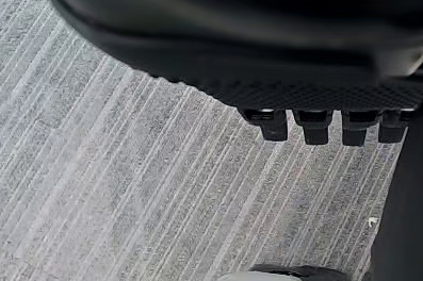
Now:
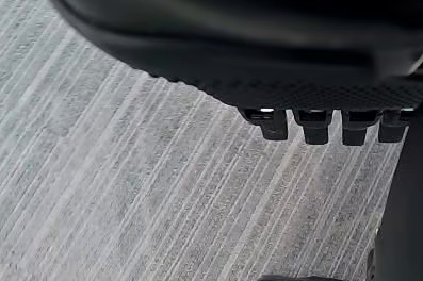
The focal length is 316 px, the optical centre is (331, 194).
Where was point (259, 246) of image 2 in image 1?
[251, 235]
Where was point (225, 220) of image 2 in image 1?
[217, 210]
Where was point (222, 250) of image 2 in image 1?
[214, 240]
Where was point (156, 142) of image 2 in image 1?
[147, 132]
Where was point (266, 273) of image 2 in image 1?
[258, 262]
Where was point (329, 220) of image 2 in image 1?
[322, 209]
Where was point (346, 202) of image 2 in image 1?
[339, 191]
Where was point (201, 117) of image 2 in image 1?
[191, 106]
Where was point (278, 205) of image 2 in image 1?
[270, 195]
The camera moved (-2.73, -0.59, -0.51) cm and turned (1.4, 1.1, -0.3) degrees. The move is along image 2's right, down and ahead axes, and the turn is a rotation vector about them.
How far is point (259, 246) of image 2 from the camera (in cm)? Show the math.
In image 1: (251, 235)
Lens distortion: small
With the camera's turn undone = (251, 235) rotated by (-1.4, -1.1, 0.3) degrees = (244, 243)
Parallax in x = 244 - 259 = -15 px
Pixels from centre = 244 - 331 = -87 px
Depth = (focal length * move right - pixels from centre * move ahead) / parallax = (316 * (-2.73) - (-87) * (-0.51)) / (-15) = (-862.68 - 44.37) / (-15) = -907.05 / (-15) = 60.5 cm
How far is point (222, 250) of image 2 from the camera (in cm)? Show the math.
In image 1: (214, 240)
Lens distortion: small
With the camera's turn undone = (214, 240) rotated by (-1.4, -1.1, 0.3) degrees = (206, 248)
Parallax in x = 206 - 222 = -16 px
Pixels from centre = 206 - 331 = -125 px
Depth = (focal length * move right - pixels from centre * move ahead) / parallax = (316 * (-2.73) - (-125) * (-0.51)) / (-16) = (-862.68 - 63.75) / (-16) = -926.43 / (-16) = 57.9 cm
